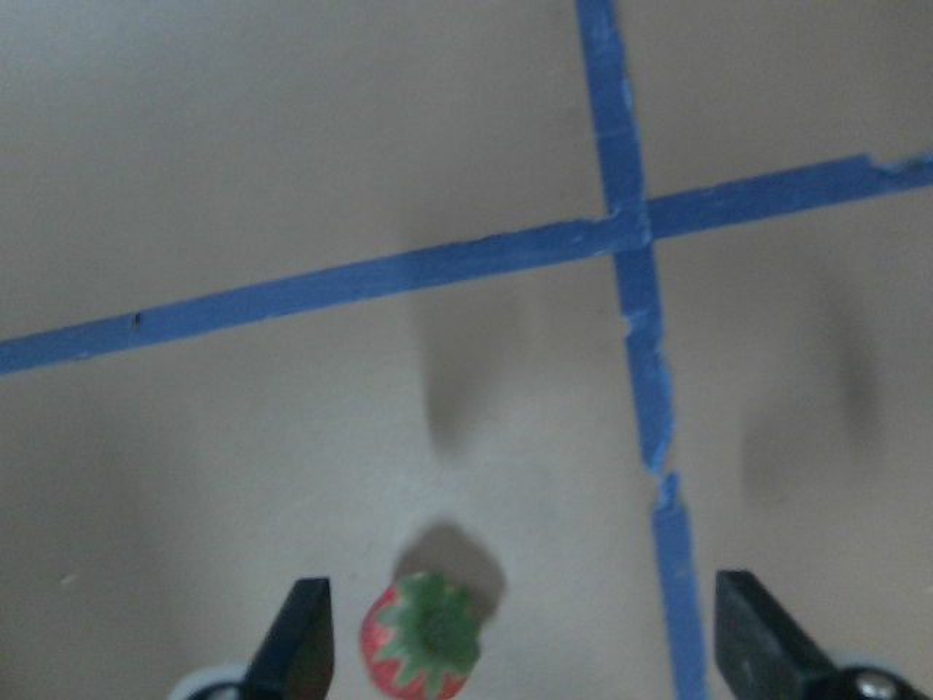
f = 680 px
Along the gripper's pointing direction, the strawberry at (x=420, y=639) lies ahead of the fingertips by 13 mm.
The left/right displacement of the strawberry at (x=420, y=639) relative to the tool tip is 25 mm left.
